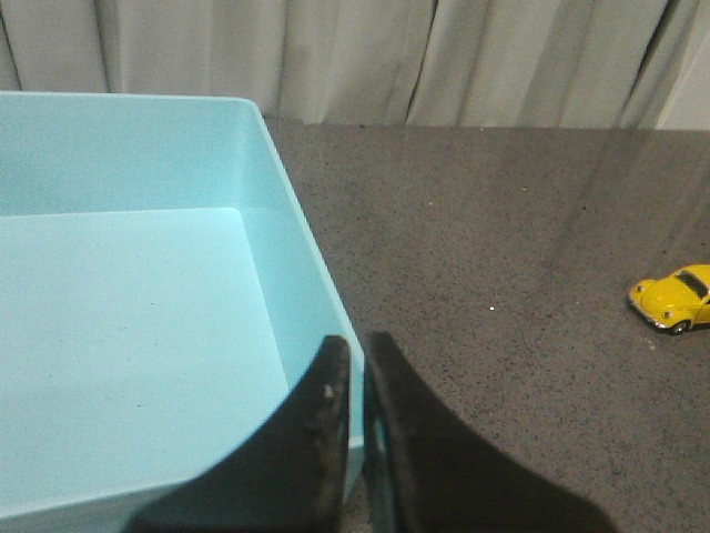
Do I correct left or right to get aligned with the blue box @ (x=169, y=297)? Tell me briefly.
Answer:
Hmm, left.
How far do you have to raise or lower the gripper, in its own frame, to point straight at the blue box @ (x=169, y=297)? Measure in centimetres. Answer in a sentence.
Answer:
It's 9.9cm down.
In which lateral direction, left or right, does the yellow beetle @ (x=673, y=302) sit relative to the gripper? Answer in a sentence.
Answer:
That's right.
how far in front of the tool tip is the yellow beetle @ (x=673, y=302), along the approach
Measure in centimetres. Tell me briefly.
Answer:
Still 29.9cm.
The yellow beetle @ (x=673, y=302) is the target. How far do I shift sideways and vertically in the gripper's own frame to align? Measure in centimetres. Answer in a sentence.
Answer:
Shift 26.1cm to the right and 12.8cm down.
